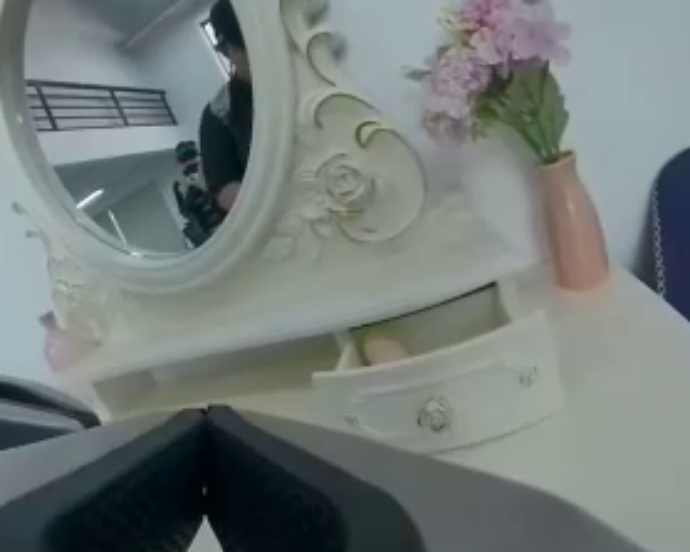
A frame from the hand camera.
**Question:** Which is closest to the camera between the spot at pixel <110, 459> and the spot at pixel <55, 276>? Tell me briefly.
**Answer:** The spot at pixel <110, 459>, I think.

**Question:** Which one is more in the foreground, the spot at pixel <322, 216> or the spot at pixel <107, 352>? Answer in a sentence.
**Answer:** The spot at pixel <322, 216> is the nearer one.

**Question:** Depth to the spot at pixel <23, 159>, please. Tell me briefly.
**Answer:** About 45.9 cm from the camera.

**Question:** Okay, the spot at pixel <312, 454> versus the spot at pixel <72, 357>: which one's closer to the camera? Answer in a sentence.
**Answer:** That would be the spot at pixel <312, 454>.

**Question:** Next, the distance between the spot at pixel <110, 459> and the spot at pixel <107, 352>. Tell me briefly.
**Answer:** About 59.3 cm, straight-line.

